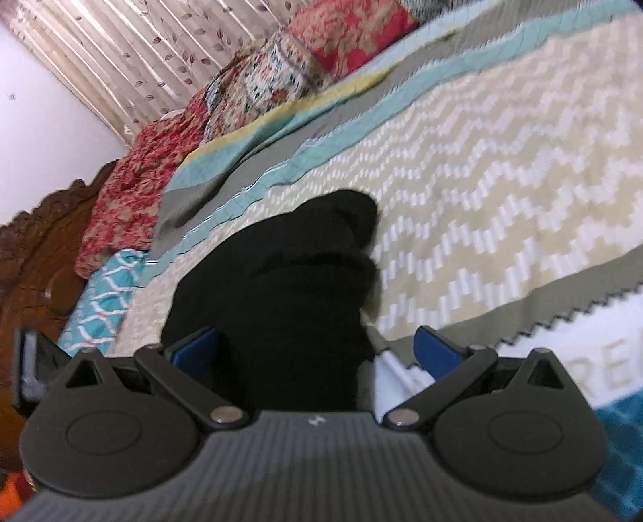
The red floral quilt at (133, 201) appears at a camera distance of 90.4 cm.
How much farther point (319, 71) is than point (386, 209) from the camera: 29.8 cm.
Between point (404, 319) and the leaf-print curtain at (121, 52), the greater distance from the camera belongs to the leaf-print curtain at (121, 52).
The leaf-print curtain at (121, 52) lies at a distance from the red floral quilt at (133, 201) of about 89.3 cm.
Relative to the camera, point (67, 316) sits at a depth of 79.0 cm.
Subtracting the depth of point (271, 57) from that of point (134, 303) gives 11.4 cm.
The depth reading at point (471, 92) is 23.1 cm.
